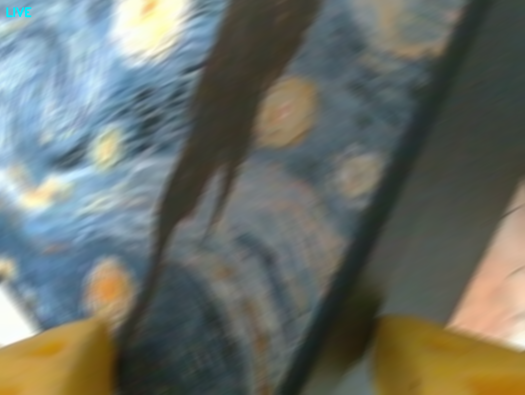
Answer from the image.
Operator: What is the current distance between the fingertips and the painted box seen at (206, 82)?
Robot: 45 millimeters
